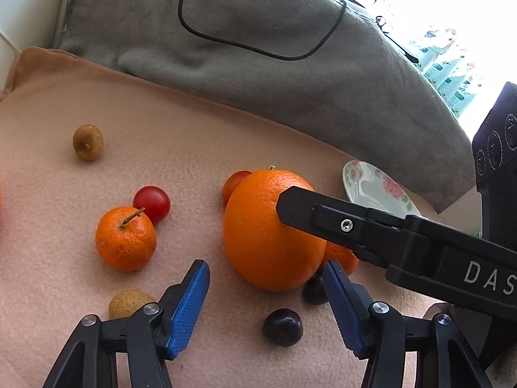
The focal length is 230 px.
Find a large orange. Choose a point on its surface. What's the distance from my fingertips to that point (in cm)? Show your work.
Where the fingertips would meet: at (267, 263), depth ≈ 13.1 cm
Large orange: at (274, 256), depth ≈ 11.5 cm
Forward = object depth − fingertip depth = 11.5 − 13.1 = -1.6 cm
Right of the fingertips ≈ 0.4 cm
Down from the fingertips ≈ -0.8 cm
Total distance = √(forward² + right² + down²) = √((-1.6)² + 0.4² + (-0.8)²) = 1.8 cm
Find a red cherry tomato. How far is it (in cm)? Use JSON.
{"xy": [151, 198], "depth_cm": 13.0}
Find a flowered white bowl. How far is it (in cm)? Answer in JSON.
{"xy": [369, 188], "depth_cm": 29.4}
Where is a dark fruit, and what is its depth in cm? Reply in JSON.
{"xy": [283, 325], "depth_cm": 11.9}
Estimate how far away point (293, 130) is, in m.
0.281
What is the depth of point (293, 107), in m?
0.251
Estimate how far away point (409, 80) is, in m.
0.224
